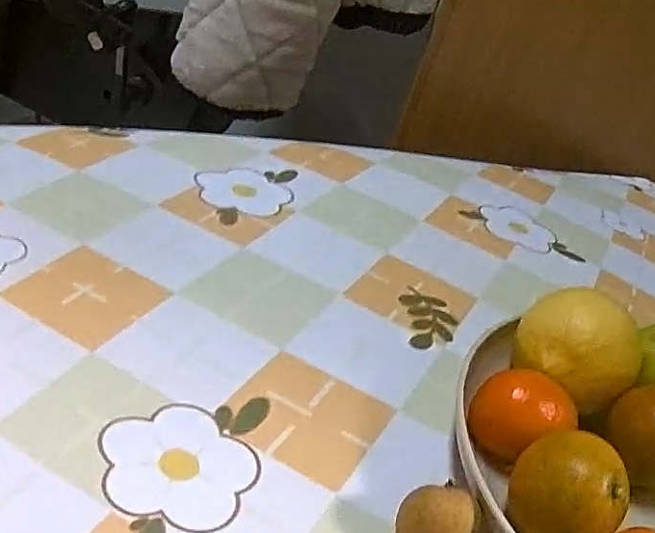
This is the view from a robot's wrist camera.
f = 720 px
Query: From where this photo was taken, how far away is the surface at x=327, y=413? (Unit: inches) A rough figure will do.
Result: 11
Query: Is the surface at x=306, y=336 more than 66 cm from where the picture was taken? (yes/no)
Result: No
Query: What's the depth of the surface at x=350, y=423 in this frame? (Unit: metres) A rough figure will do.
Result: 0.28
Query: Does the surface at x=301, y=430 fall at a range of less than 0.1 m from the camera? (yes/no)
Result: No
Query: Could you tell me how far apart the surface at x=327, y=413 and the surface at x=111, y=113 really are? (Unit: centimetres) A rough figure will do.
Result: 89
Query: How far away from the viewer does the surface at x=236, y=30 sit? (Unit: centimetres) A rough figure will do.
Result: 78
